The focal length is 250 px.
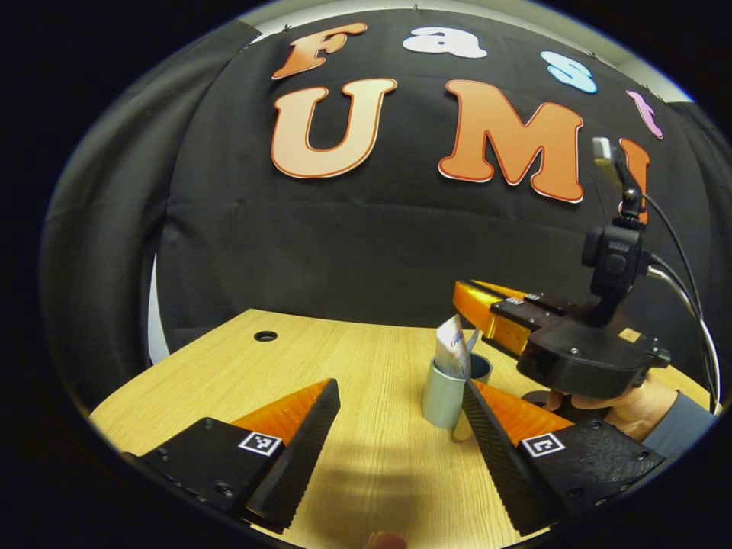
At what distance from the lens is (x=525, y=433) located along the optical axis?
0.065m

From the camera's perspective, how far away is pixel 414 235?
0.541 meters

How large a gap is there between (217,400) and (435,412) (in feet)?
1.098

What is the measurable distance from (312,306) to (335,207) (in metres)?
0.302

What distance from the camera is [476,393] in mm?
112

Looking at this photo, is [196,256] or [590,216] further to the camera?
[196,256]

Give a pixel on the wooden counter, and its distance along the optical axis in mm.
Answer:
(235, 374), 369 mm

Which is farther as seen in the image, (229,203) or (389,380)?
(229,203)

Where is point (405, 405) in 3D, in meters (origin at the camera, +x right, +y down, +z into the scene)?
(0.052, 0.224, 0.315)

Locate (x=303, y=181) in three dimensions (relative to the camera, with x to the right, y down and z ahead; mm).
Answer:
(-159, -255, 542)

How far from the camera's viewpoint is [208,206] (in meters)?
0.599

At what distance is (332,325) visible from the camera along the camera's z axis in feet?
1.994

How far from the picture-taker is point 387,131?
472 millimetres

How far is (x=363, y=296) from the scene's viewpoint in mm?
611

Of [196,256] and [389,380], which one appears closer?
[389,380]

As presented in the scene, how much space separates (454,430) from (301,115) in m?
0.798

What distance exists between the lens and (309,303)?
2.115 ft

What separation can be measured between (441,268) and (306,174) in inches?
16.41
